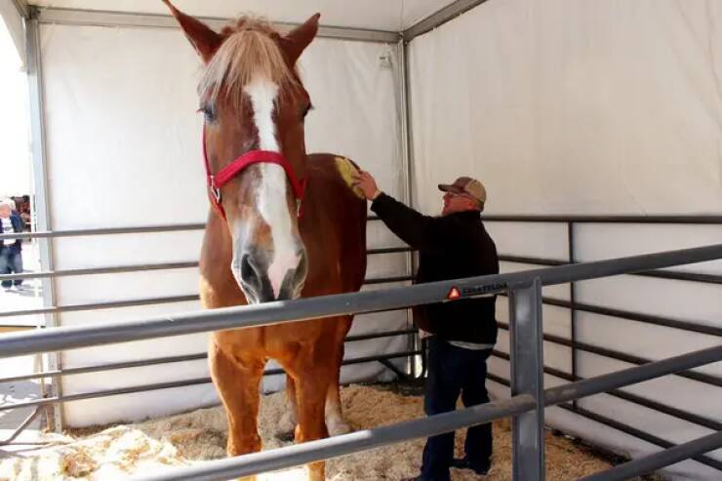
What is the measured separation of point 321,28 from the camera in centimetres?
395

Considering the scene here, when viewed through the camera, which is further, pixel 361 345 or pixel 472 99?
pixel 361 345

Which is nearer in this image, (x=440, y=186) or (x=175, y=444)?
(x=440, y=186)

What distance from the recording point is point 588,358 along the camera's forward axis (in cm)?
293

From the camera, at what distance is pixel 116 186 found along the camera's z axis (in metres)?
3.61

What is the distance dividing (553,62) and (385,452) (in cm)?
227

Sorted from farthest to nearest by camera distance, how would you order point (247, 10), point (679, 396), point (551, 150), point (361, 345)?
point (361, 345) → point (247, 10) → point (551, 150) → point (679, 396)

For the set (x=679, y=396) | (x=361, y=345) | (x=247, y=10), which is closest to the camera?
(x=679, y=396)

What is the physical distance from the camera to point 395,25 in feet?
13.5

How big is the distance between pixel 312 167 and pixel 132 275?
1.58 metres

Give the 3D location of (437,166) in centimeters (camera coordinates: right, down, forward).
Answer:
(56, -54, 402)

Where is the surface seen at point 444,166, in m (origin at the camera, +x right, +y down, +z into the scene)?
(0.59, -0.53, 3.94)

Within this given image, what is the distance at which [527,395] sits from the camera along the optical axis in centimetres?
131

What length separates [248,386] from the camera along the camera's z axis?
6.59 feet

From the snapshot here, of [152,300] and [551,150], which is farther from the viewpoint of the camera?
[152,300]

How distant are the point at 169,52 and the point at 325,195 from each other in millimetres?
1847

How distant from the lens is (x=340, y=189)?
9.67 feet

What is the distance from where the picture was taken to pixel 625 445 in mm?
2744

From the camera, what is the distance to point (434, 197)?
4105mm

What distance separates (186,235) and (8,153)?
4.91 m

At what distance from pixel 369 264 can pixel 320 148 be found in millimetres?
950

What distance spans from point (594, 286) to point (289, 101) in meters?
2.02

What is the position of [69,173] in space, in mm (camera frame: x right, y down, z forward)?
(-1844, -426, 3506)
